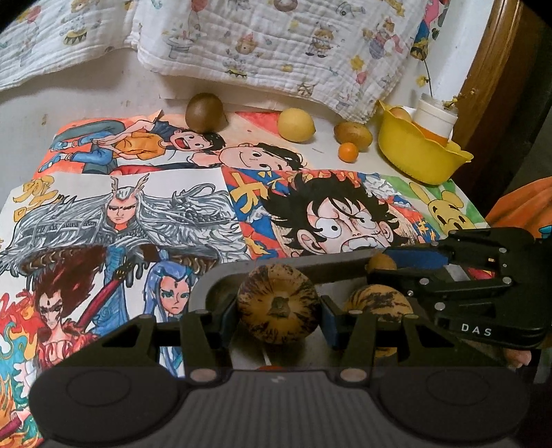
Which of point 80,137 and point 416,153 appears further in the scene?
point 416,153

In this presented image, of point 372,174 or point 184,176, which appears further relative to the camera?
point 372,174

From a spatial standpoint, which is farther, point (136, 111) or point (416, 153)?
point (416, 153)

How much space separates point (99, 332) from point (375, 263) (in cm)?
21.1

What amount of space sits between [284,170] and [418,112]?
303 mm

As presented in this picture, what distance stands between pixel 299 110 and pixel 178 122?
193 mm

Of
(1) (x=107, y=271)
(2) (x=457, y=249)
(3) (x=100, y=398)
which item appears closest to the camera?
(3) (x=100, y=398)

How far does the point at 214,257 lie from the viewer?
199 mm

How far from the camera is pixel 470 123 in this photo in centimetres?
41.5

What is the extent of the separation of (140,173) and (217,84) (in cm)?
19.2

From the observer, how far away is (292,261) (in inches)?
8.00

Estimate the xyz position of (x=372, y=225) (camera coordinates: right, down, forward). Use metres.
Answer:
(0.111, -0.015, 0.290)

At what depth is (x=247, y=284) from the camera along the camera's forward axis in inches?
5.64

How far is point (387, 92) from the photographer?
1.364 ft

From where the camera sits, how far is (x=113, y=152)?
258 millimetres

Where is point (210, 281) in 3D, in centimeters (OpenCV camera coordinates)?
(-4.7, 3.0, 17.2)

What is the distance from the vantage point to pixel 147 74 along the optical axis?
0.917 ft

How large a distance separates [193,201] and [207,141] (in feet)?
0.472

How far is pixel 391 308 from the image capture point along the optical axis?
143mm

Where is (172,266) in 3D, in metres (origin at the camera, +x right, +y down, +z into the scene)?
(-0.079, 0.021, 0.179)

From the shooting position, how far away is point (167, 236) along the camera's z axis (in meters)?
0.200

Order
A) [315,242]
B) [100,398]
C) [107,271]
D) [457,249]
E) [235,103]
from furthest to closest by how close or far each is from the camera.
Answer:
[235,103] → [315,242] → [457,249] → [107,271] → [100,398]

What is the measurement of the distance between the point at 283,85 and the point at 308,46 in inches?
3.14
